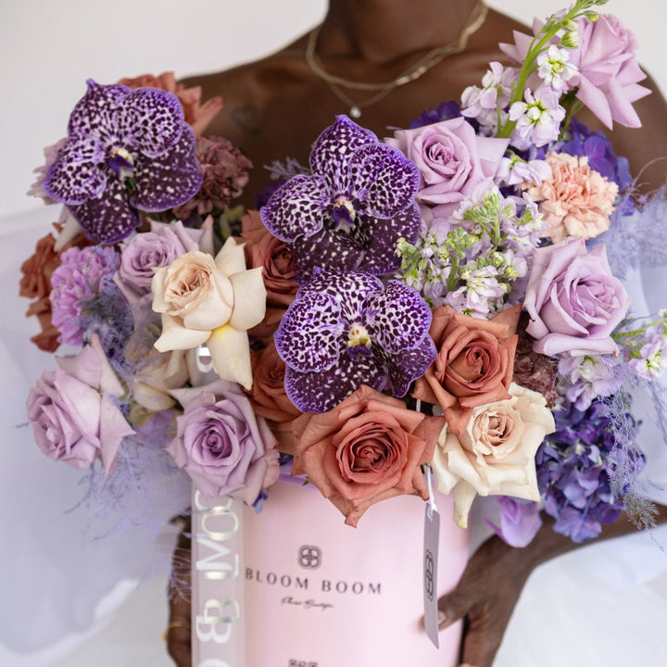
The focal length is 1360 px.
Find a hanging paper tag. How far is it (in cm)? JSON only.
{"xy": [432, 564], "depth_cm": 89.1}
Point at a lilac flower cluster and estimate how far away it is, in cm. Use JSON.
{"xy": [474, 255], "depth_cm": 86.3}
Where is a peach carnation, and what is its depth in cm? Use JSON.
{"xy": [574, 198], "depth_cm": 90.3}
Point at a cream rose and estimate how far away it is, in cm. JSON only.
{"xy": [211, 307], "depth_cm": 84.9}
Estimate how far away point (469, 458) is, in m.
0.865
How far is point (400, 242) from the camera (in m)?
0.847
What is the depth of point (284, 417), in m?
0.893
